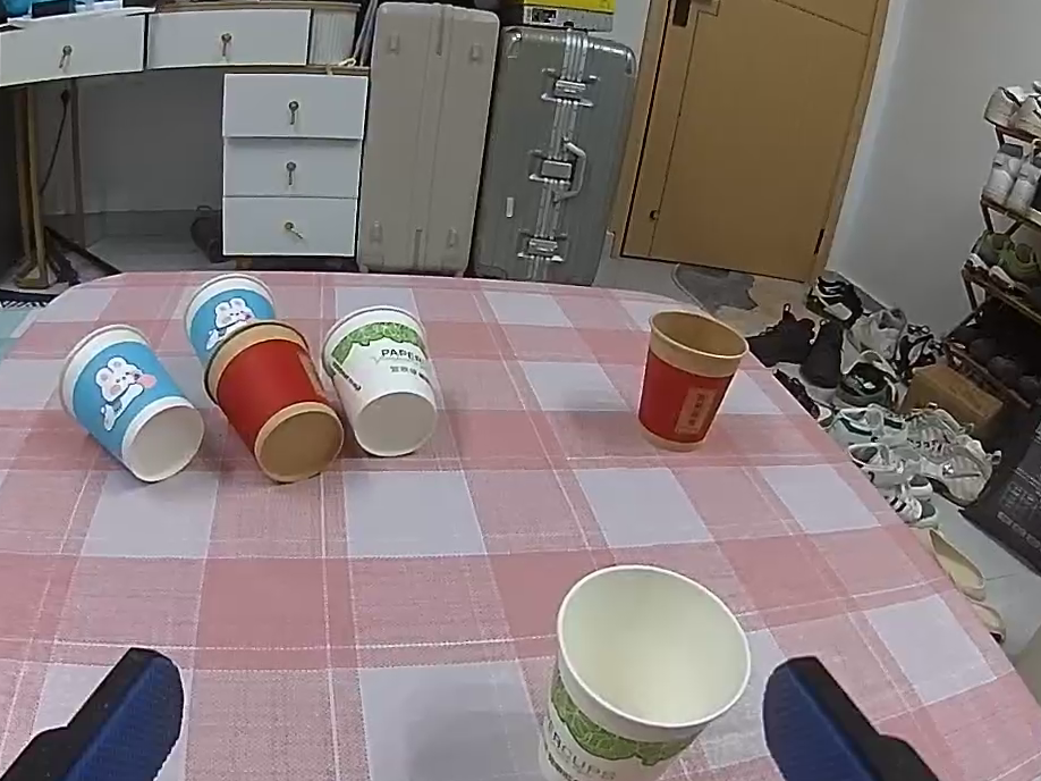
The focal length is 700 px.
The span of the red cup located at (693,358) from edge to edge is 6.0 centimeters.
Relative to the camera, the red cup located at (693,358) sits at a depth of 45.5 centimeters.
Straight-line distance, the white cup located at (656,661) to the red cup located at (693,358): 24.8 centimeters.
